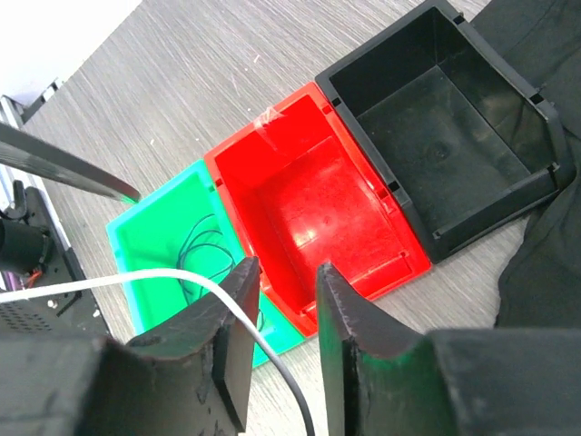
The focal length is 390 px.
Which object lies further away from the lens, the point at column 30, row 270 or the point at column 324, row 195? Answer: The point at column 30, row 270.
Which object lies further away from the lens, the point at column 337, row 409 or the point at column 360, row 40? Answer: The point at column 360, row 40.
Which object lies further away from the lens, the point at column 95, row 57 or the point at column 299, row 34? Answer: The point at column 95, row 57.
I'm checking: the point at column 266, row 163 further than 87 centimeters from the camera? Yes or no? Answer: No.
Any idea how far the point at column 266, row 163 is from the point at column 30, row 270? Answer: Roughly 34 centimeters.
